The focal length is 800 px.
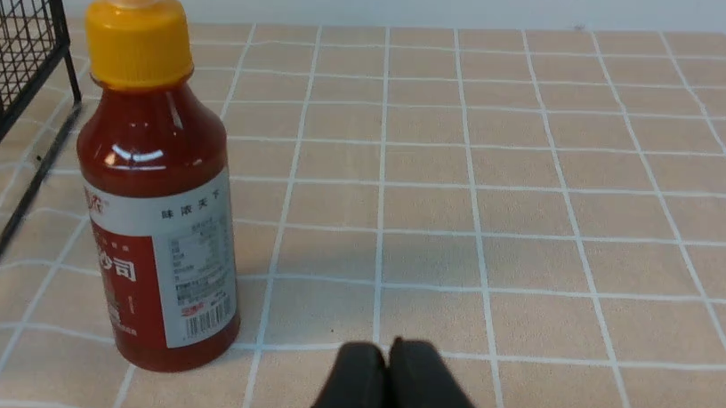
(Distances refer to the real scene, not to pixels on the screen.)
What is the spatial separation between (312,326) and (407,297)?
0.044 metres

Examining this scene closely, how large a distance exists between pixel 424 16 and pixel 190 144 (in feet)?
1.148

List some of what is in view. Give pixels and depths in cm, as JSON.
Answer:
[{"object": "small red sauce squeeze bottle", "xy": [157, 213], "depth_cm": 26.0}]

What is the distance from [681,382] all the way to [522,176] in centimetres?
14.3

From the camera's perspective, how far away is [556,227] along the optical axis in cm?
39.5

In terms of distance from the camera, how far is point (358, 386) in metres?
0.101

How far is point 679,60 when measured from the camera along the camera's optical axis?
54.8cm

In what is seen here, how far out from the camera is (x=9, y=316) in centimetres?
32.7

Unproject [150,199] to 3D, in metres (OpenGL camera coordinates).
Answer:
(-0.068, 0.001, -0.256)

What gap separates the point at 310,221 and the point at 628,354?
15.3 centimetres

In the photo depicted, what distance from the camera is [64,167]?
0.414m

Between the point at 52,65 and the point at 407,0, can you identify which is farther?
the point at 407,0

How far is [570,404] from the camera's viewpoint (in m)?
0.308

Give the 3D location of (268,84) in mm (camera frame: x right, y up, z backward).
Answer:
(-59, 75, -499)

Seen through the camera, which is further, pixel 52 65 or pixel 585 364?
pixel 52 65

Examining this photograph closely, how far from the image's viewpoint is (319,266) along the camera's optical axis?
14.27 inches

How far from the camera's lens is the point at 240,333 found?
1.068ft

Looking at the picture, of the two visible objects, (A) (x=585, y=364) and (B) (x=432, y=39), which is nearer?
(A) (x=585, y=364)
